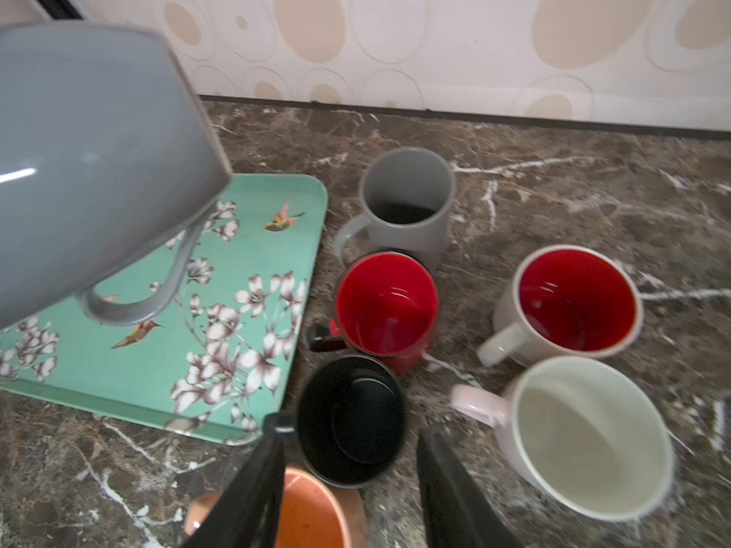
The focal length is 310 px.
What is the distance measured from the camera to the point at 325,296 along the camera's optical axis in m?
0.355

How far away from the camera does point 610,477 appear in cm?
20.3

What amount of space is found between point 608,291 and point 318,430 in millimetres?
257

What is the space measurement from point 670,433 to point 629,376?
0.045 m

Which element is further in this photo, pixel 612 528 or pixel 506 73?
pixel 506 73

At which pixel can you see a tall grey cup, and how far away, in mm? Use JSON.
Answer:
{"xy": [406, 199], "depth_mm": 306}

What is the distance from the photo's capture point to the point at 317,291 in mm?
358

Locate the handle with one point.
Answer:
(121, 314)

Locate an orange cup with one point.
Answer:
(316, 513)

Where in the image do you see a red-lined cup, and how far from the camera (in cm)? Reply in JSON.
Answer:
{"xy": [578, 304], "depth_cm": 29.4}

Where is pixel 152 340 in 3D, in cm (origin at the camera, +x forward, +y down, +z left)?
(35.6, 7.5, 25.6)

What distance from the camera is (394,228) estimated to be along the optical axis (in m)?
0.247

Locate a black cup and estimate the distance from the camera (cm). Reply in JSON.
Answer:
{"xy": [349, 417], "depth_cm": 29.6}

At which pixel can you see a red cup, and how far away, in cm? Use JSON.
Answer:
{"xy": [387, 308], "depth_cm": 33.0}

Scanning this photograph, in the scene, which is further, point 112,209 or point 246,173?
point 246,173

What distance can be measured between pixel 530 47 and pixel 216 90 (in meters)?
0.517

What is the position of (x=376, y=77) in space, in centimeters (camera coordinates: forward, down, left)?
(46.3, -27.9, -1.6)

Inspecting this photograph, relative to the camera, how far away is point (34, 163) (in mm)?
76

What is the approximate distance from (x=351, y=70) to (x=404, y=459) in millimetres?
488

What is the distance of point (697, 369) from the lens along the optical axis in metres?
0.281

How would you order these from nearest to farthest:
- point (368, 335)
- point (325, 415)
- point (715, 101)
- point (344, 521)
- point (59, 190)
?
point (59, 190)
point (344, 521)
point (325, 415)
point (368, 335)
point (715, 101)

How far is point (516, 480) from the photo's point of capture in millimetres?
267

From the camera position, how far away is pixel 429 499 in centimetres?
8.3
